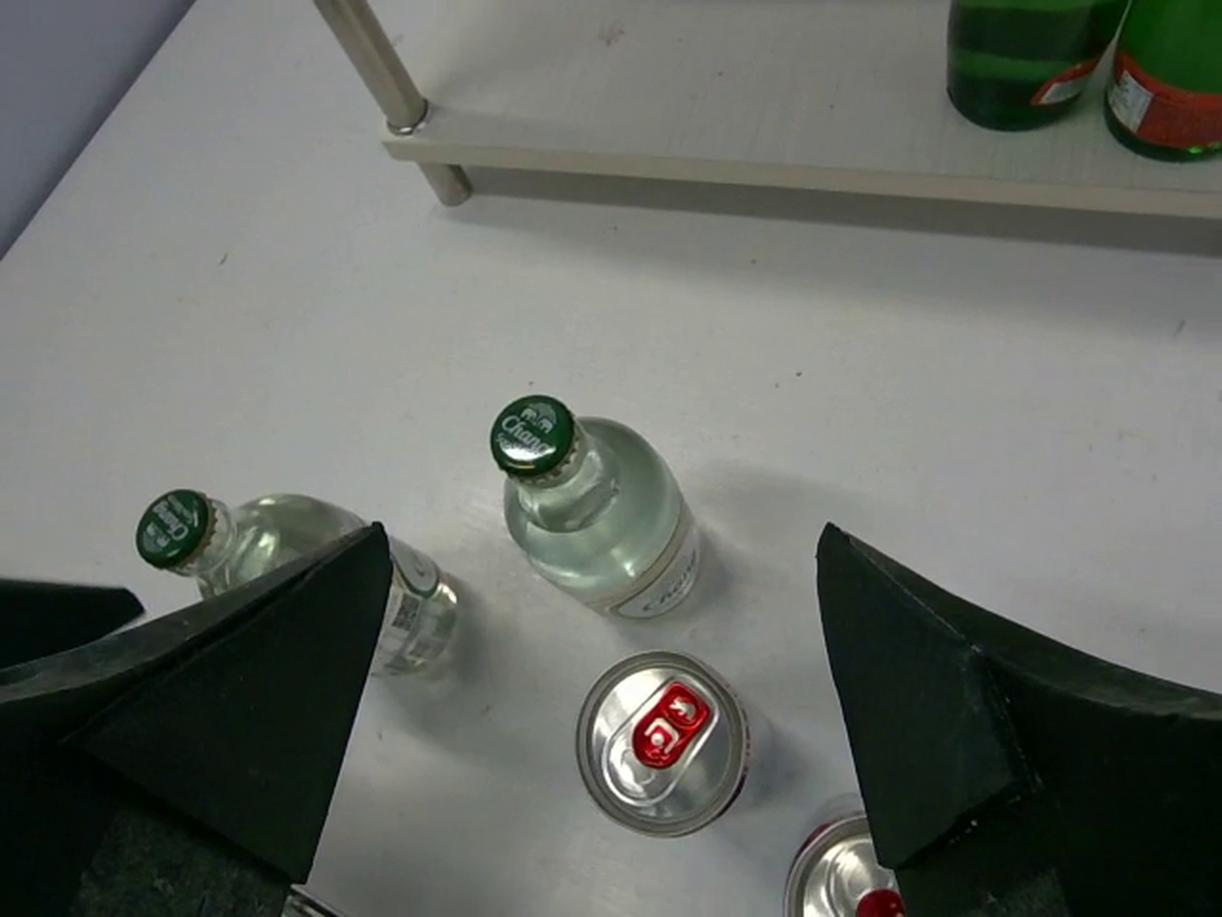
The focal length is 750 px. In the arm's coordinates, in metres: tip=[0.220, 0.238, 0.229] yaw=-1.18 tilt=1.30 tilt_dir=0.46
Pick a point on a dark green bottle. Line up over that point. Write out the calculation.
Dark green bottle: at (1024, 56)
Going straight down, the gripper lands at: (745, 681)
Error right in the picture ~ 0.146 m
Error up in the picture ~ 0.235 m
Picture right, in the arm's axes = (cos(yaw), sin(yaw)) = (cos(-1.18), sin(-1.18)) = (0.381, -0.925)
Picture up, in the arm's axes = (-sin(yaw), cos(yaw)) = (0.925, 0.381)
Move = error right * picture right + error up * picture up = 0.146 * (0.381, -0.925) + 0.235 * (0.925, 0.381) = (0.273, -0.046) m
Target = tip + move = (0.220, 0.238) + (0.273, -0.046) = (0.493, 0.192) m
Distance to move = sqrt(0.273**2 + (-0.046)**2) = 0.277 m
Lined up before moving (within 0.02 m)? 0.277 >= 0.02, so no
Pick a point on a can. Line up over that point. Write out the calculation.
Can: at (669, 736)
Going straight down, the gripper lands at: (745, 681)
Error right in the picture ~ -0.007 m
Error up in the picture ~ -0.031 m
Picture right, in the arm's axes = (cos(yaw), sin(yaw)) = (cos(-1.18), sin(-1.18)) = (0.381, -0.925)
Picture up, in the arm's axes = (-sin(yaw), cos(yaw)) = (0.925, 0.381)
Move = error right * picture right + error up * picture up = -0.007 * (0.381, -0.925) + (-0.031) * (0.925, 0.381) = (-0.031, -0.005) m
Target = tip + move = (0.220, 0.238) + (-0.031, -0.005) = (0.189, 0.233) m
Distance to move = sqrt((-0.031)**2 + (-0.005)**2) = 0.031 m
Lined up before moving (within 0.02 m)? 0.031 >= 0.02, so no
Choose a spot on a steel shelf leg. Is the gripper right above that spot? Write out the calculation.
Steel shelf leg: at (354, 33)
Going straight down, the gripper lands at: (745, 681)
Error right in the picture ~ -0.168 m
Error up in the picture ~ 0.318 m
Picture right, in the arm's axes = (cos(yaw), sin(yaw)) = (cos(-1.18), sin(-1.18)) = (0.381, -0.925)
Picture up, in the arm's axes = (-sin(yaw), cos(yaw)) = (0.925, 0.381)
Move = error right * picture right + error up * picture up = -0.168 * (0.381, -0.925) + 0.318 * (0.925, 0.381) = (0.230, 0.277) m
Target = tip + move = (0.220, 0.238) + (0.230, 0.277) = (0.450, 0.515) m
Distance to move = sqrt(0.230**2 + 0.277**2) = 0.360 m
Lined up (within 0.02 m)? 0.360 >= 0.02, so no
